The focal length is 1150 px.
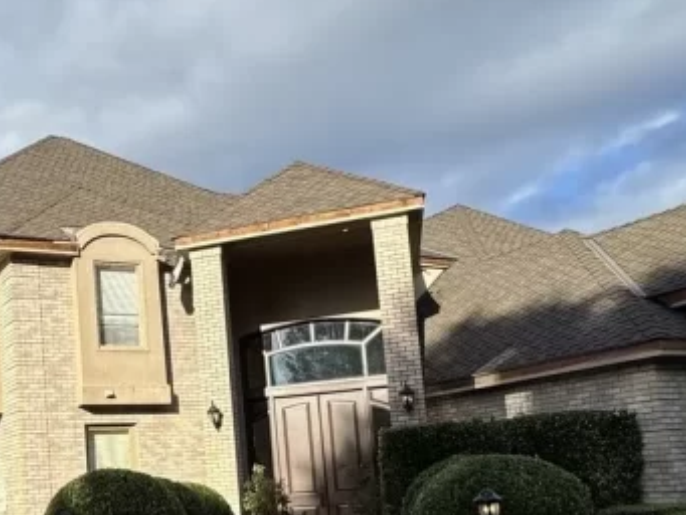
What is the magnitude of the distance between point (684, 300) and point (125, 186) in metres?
9.79

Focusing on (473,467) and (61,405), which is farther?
(61,405)

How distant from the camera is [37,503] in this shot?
16.8 meters

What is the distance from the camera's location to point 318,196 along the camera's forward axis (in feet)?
59.3

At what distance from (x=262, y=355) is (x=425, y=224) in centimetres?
672

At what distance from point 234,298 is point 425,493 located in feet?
28.7

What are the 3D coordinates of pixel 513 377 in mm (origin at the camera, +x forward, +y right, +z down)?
(17133, 2252, 1646)

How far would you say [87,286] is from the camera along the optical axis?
58.6 feet

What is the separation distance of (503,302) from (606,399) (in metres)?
3.57

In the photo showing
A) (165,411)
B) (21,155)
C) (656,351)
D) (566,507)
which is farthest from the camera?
(21,155)

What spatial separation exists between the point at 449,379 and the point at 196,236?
4.38 m

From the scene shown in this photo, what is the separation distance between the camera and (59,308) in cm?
1763

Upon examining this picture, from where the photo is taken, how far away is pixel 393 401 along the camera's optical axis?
56.4ft

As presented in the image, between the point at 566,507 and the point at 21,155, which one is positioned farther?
the point at 21,155

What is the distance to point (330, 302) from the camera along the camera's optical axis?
19931mm

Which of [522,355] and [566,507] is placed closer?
[566,507]

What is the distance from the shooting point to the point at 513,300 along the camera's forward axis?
1930cm

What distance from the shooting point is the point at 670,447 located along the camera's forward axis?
15541 mm

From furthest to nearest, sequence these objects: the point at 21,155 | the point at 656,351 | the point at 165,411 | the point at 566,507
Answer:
the point at 21,155
the point at 165,411
the point at 656,351
the point at 566,507

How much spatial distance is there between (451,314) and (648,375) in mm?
5232

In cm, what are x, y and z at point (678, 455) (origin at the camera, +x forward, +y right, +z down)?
(1554, 393, 239)

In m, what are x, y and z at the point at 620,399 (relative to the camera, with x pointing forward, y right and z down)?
(15.98, 3.37, 1.78)

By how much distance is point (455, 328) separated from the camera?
19.9 m
